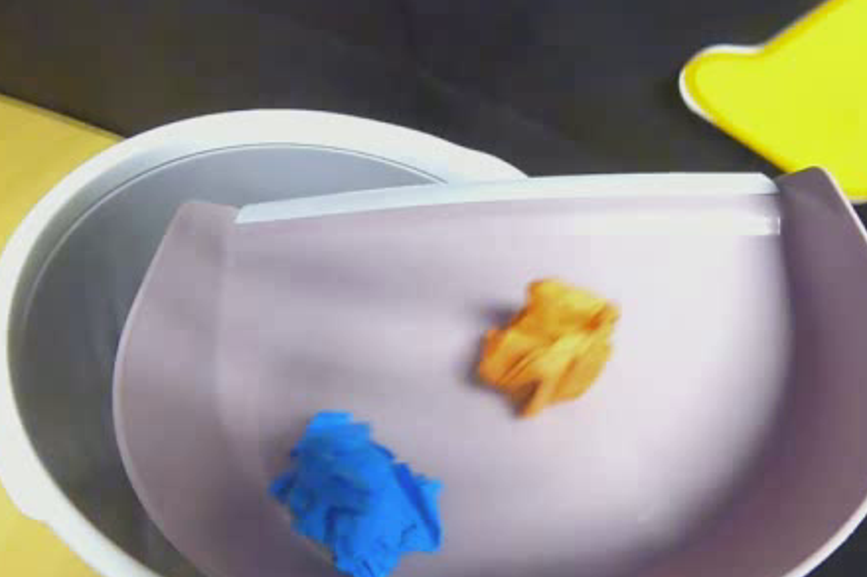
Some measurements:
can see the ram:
N
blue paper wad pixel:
(358, 500)
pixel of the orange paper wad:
(548, 346)
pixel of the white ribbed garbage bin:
(48, 327)
